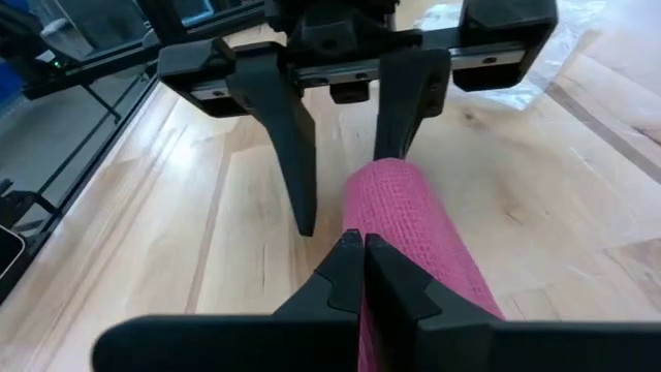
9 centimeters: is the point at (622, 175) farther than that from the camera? Yes.
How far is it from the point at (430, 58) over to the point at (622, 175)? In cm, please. 10.6 centimeters.
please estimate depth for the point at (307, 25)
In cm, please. 14.8 centimeters.
